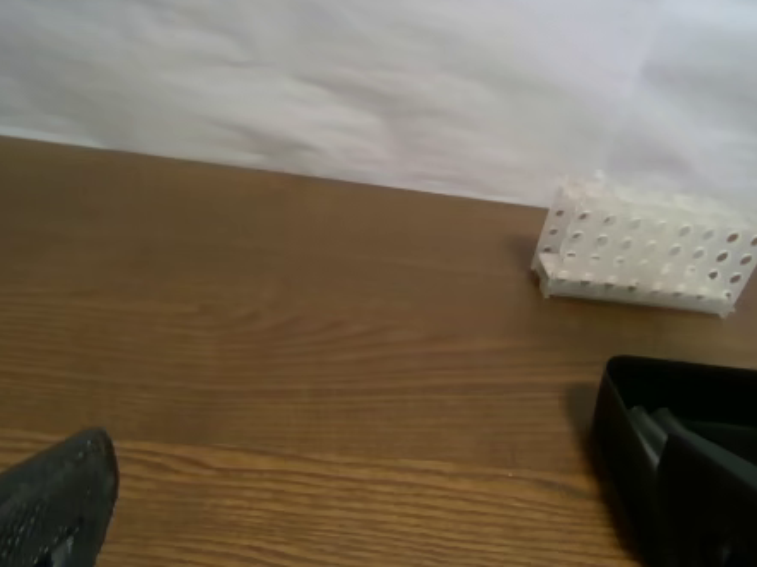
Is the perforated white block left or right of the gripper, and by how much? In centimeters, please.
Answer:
The side-to-side move that centers the gripper on the perforated white block is 21.4 cm to the right.
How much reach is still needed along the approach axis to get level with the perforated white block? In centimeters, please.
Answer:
Measured along the approach axis, the fingertips are short of the perforated white block by 36.2 cm.
